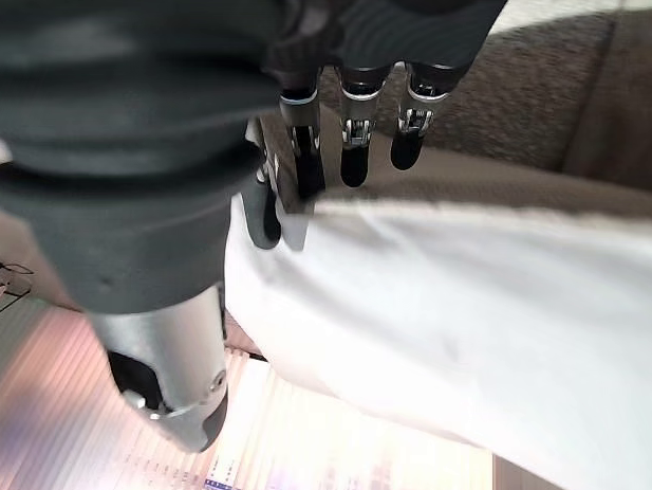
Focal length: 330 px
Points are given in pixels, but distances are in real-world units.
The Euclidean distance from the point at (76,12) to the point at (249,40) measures 3.4 cm.
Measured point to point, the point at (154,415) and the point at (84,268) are 9.4 cm apart.
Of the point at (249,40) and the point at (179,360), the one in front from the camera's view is the point at (249,40).
